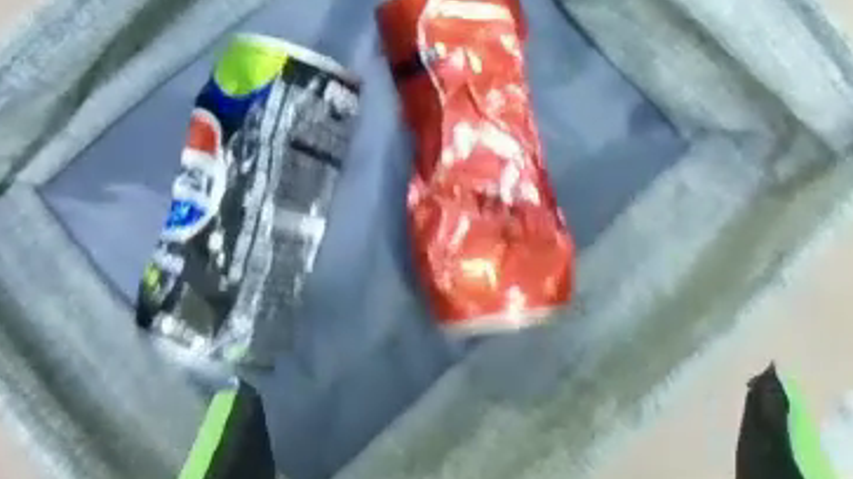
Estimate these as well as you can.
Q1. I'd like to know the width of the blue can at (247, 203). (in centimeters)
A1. Just about 5.5 centimeters.

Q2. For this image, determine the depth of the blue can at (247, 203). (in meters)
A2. Maybe 0.268 meters.

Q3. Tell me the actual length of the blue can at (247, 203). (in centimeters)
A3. I make the blue can at (247, 203) about 11.3 centimeters.

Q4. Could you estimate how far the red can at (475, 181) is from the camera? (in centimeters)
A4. 28.9 centimeters from the camera.

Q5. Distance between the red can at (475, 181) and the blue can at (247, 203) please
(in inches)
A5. roughly 3.0 inches

